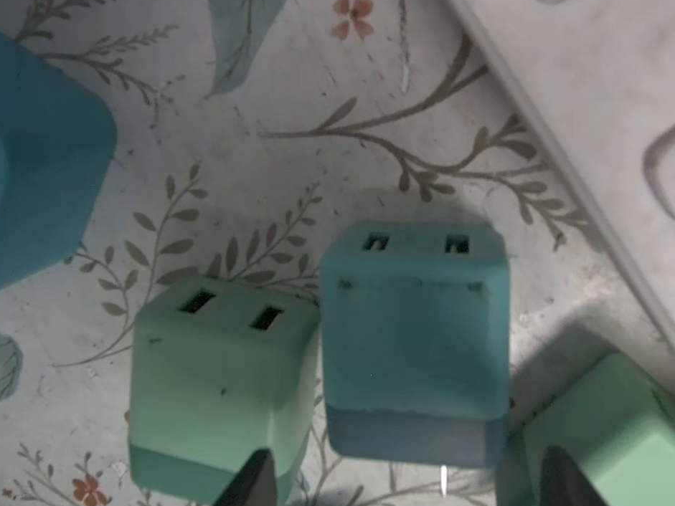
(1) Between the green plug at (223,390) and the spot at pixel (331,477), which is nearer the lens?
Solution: The green plug at (223,390)
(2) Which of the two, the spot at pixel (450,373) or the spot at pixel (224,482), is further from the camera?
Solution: The spot at pixel (224,482)
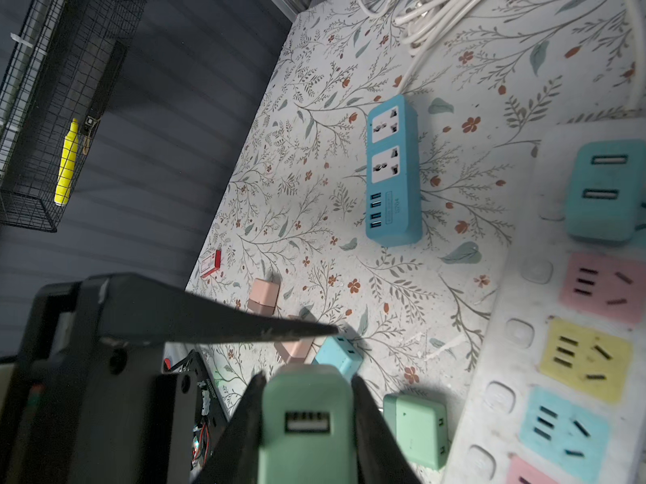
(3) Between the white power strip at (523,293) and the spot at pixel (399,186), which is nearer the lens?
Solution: The white power strip at (523,293)
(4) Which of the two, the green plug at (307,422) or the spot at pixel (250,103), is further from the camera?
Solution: The spot at pixel (250,103)
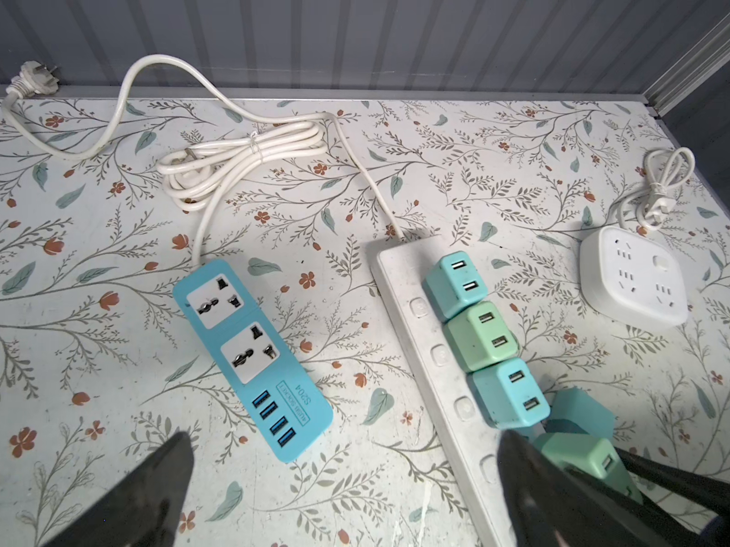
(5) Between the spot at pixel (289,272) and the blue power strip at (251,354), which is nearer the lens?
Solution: The blue power strip at (251,354)
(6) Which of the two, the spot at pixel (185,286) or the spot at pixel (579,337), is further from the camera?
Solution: The spot at pixel (579,337)
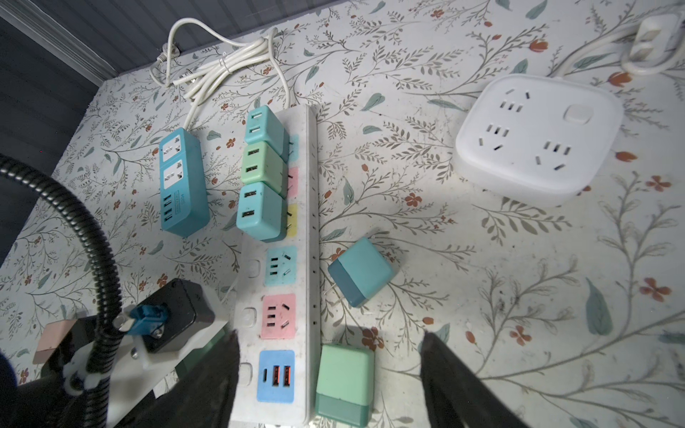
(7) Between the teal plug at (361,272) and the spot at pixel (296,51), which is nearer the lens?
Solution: The teal plug at (361,272)
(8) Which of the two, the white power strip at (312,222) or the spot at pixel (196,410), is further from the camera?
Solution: The white power strip at (312,222)
